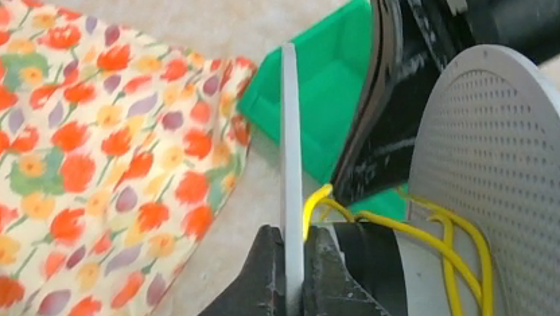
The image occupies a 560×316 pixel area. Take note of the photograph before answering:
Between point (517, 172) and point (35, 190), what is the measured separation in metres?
0.50

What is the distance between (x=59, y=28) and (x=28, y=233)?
26.1 centimetres

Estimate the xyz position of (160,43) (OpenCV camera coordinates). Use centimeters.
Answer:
(-13.6, -13.1, 67.6)

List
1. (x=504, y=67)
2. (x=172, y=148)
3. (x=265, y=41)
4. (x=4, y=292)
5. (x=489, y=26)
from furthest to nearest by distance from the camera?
(x=265, y=41), (x=172, y=148), (x=4, y=292), (x=489, y=26), (x=504, y=67)

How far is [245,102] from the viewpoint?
600 mm

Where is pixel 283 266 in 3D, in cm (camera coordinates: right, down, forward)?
(0.1, 2.2, 11.6)

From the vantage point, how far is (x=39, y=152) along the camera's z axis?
0.58 metres

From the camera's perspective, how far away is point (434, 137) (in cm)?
20.9

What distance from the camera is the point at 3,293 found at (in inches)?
19.84

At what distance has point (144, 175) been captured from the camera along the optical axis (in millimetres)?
574

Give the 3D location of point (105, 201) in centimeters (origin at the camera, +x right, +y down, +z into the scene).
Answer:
(-16.6, 4.1, 56.0)

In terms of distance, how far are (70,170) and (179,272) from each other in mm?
152

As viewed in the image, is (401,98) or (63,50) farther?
(63,50)

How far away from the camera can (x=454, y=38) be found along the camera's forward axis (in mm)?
254

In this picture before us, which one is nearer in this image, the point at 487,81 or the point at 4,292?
the point at 487,81

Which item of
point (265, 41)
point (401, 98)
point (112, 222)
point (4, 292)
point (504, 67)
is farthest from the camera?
point (265, 41)

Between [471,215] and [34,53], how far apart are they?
594 millimetres

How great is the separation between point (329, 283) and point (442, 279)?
75 millimetres

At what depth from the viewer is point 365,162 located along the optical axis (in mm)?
299

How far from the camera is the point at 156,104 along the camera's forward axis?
24.25 inches

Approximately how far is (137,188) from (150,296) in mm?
110

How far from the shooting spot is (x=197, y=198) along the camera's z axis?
0.56 metres
